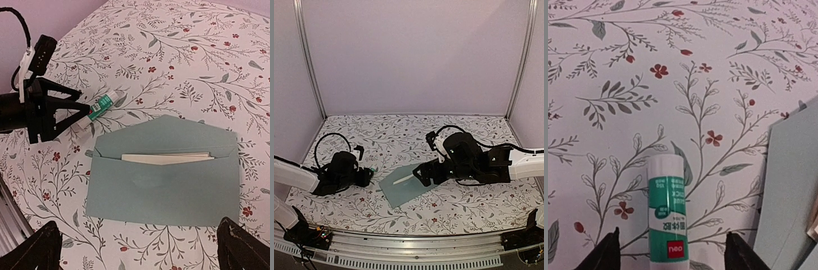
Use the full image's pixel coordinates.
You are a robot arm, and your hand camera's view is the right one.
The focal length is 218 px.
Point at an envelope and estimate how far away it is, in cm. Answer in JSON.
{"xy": [796, 194], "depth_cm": 15.4}
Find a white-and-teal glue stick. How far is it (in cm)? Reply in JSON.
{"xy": [667, 220], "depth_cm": 11.6}
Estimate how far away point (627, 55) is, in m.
0.20
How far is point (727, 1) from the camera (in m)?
0.28
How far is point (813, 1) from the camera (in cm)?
37.3
